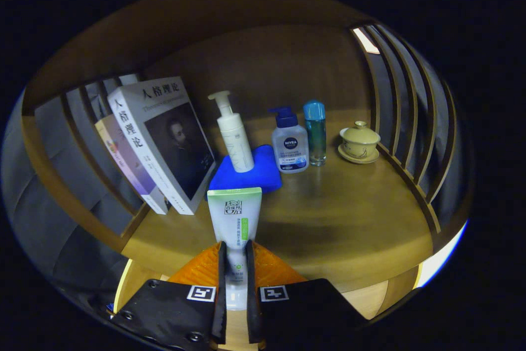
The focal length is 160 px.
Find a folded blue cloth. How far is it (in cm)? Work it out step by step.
Location: (260, 177)
Edges: (209, 185), (276, 165)
Apparent size = √((276 - 209)² + (185 - 165)²) = 70 px
Physical size ≈ 13.3 cm
Depth = focal length × physical size / apparent size = 160 × 13.3 / 70 = 30.4 cm
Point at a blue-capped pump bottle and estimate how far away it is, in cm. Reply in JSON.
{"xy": [290, 142], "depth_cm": 25.6}
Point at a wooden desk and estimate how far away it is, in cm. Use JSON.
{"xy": [339, 217], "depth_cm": 19.3}
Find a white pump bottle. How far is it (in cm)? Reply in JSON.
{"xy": [234, 134], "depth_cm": 27.9}
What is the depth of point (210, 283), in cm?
7.3
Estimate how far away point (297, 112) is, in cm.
32.0
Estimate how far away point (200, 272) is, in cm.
8.6
